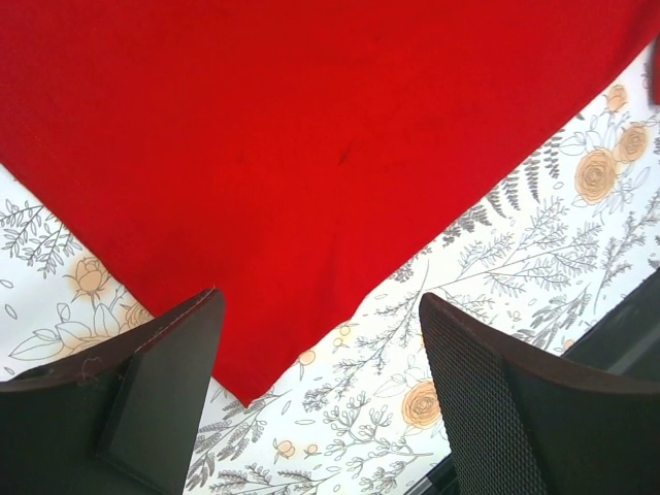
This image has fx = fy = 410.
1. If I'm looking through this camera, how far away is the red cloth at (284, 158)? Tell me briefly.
That's 23.3 cm.
